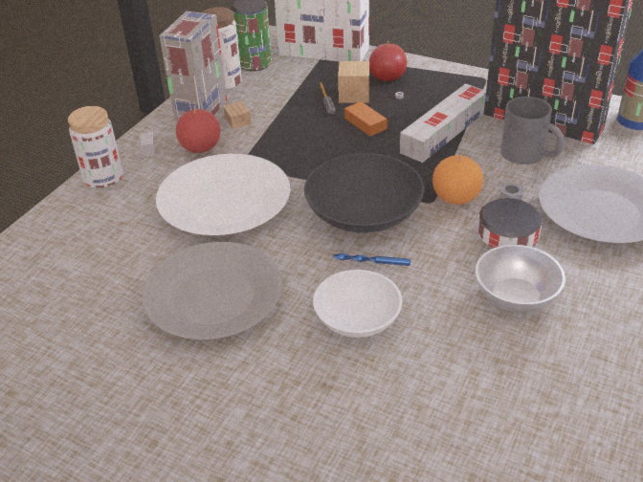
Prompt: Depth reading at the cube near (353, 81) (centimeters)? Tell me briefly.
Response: That's 139.5cm.

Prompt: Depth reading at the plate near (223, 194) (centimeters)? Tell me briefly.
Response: That's 122.5cm.

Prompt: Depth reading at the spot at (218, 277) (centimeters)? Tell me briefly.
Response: That's 108.4cm.

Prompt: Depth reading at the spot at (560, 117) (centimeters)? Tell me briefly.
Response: That's 130.0cm.

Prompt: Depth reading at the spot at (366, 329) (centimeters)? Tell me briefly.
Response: That's 100.3cm.

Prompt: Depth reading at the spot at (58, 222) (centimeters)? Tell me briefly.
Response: That's 119.5cm.

